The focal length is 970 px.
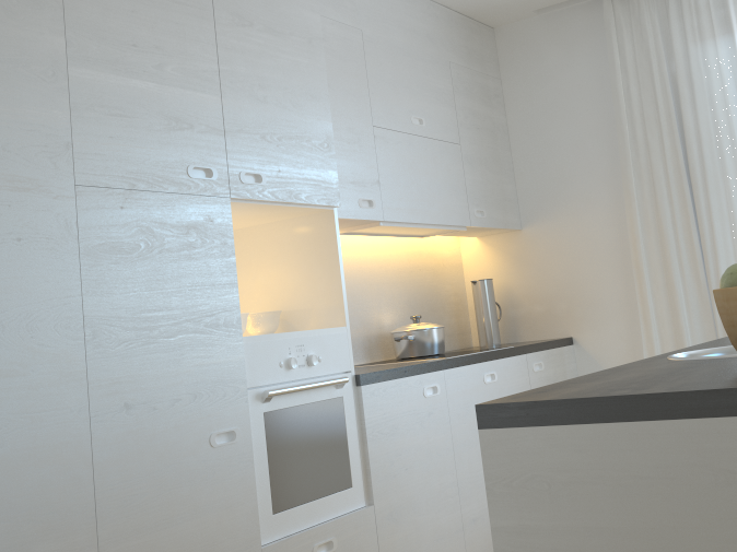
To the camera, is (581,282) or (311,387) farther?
(581,282)

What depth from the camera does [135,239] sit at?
2655mm

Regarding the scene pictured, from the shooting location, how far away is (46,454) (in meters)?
2.35

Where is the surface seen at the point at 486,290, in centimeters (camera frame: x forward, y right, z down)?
(518, 63, 7)

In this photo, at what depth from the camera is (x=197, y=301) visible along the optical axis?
111 inches

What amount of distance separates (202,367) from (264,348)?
0.31 metres

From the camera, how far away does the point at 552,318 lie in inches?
205

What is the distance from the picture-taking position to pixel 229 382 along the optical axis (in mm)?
2904

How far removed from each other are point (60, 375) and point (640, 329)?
3305 mm

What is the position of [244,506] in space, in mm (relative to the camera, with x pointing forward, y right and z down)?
(2899, -360, 664)

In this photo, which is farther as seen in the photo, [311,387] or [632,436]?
[311,387]

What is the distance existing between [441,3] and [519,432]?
12.0ft

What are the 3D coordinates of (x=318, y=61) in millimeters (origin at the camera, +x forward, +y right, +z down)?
(3500, -183, -786)

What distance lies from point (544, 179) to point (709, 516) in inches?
154

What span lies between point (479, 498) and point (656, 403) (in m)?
2.71

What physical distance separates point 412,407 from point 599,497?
2240mm

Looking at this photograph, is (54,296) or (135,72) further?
(135,72)

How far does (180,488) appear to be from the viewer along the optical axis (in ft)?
8.86

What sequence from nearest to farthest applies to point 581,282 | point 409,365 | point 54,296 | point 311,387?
point 54,296 < point 311,387 < point 409,365 < point 581,282

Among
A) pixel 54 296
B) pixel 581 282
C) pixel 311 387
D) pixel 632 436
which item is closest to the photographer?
pixel 632 436

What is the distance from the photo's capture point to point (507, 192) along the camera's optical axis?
520 cm

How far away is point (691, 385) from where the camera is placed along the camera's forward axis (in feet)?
4.97

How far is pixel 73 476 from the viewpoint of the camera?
2.41m
